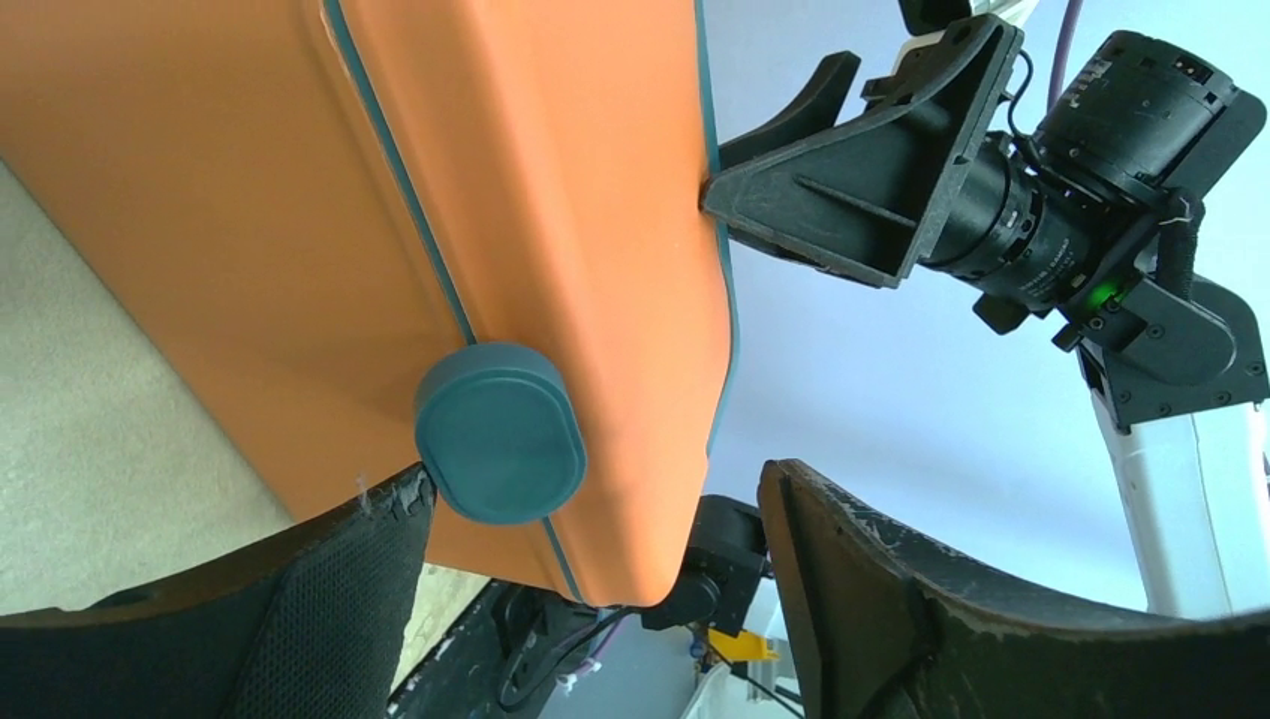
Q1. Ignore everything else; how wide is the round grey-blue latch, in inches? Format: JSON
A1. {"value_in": 1.3}

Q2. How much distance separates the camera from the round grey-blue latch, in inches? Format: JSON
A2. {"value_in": 5.4}

